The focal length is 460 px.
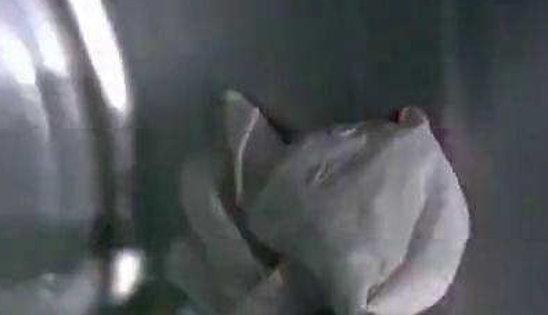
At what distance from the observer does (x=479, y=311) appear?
0.206 metres

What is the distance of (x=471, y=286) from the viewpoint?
0.674 ft

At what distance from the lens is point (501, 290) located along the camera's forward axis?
205mm

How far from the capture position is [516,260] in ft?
0.664

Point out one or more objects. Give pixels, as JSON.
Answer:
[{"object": "clothes", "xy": [357, 228]}]
